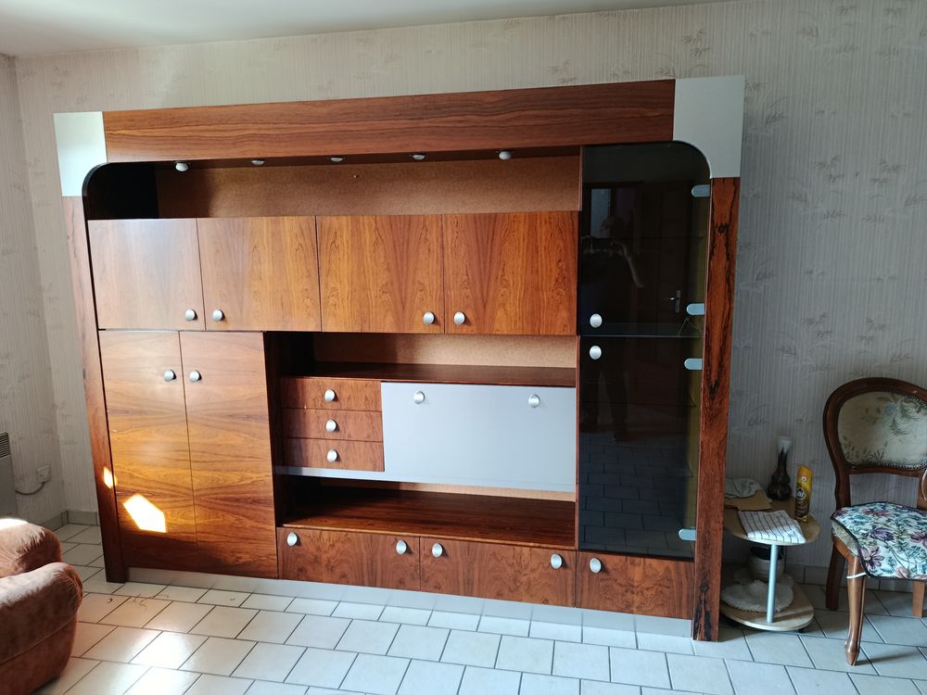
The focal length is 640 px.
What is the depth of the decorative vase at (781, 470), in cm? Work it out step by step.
Edges: (780, 436), (780, 501)
True size ≈ 27.6 cm
Size in pixels = 501 − 436 = 65 px
Distance = focal length × true size / size in pixels = 640 × 27.6 / 65 = 271.8 cm
